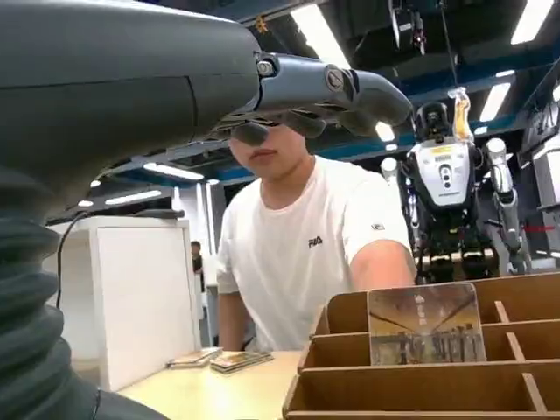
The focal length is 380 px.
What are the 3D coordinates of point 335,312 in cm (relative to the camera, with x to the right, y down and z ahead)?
(3.7, 6.8, 24.7)

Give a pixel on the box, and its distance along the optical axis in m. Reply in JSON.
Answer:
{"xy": [462, 385], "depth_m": 0.152}

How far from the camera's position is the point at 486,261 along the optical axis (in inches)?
80.25

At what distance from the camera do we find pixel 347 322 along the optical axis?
9.63 inches

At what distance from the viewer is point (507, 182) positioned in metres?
1.81

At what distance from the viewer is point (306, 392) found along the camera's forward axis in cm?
17.9

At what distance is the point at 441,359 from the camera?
0.567ft

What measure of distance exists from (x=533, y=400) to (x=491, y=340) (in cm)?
4.8

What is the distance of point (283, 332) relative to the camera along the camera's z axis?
2.531ft

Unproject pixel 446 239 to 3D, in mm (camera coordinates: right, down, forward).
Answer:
(936, 165, 2067)

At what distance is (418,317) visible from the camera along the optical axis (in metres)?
0.18

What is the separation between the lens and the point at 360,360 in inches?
7.91

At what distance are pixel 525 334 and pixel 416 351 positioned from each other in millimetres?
50
